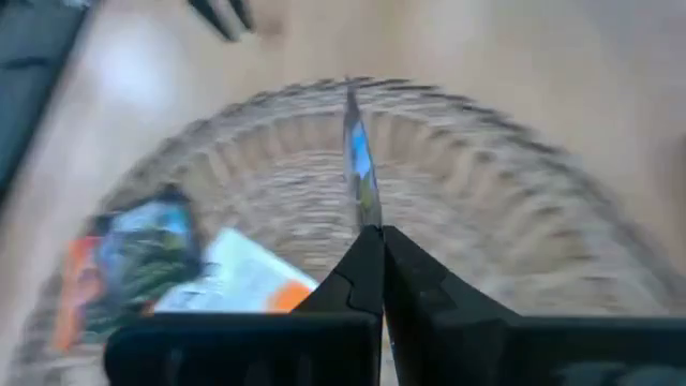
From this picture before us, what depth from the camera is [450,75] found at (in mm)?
252

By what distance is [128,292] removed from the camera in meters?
0.21

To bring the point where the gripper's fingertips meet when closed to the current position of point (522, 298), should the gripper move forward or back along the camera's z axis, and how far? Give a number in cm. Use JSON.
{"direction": "forward", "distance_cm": 7.0}

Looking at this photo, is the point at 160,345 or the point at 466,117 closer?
the point at 160,345

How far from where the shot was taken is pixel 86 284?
0.23 meters

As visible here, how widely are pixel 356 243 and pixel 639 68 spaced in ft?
0.83

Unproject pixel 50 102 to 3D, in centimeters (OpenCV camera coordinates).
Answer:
(-28.2, -8.7, 33.3)

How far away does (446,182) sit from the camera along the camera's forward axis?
21.5cm

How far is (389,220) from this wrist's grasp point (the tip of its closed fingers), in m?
0.10

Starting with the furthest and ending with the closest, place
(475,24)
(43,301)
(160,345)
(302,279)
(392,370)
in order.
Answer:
1. (475,24)
2. (43,301)
3. (302,279)
4. (392,370)
5. (160,345)

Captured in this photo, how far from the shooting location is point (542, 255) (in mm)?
186

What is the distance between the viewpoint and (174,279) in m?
0.21

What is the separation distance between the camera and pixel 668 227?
0.598 feet

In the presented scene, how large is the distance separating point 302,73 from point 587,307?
24.4 centimetres

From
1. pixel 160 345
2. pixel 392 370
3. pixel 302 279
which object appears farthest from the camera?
pixel 302 279

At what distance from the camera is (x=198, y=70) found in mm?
309

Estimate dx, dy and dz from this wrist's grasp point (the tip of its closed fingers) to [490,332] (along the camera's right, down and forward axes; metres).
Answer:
(0.008, -0.001, -0.066)

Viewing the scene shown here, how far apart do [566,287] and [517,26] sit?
0.19m

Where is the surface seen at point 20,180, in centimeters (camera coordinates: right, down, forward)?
(-27.3, -0.9, 29.2)

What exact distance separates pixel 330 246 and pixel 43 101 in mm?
325

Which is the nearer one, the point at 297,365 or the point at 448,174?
the point at 297,365

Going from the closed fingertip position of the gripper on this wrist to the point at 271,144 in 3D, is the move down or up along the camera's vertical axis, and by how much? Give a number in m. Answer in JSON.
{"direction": "up", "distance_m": 0.053}

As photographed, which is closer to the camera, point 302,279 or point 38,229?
point 302,279

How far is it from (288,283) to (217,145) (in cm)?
12.3

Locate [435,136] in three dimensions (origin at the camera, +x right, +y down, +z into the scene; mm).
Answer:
(63, -37, 231)

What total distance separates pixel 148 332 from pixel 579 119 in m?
0.26

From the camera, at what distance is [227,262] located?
21.5 cm
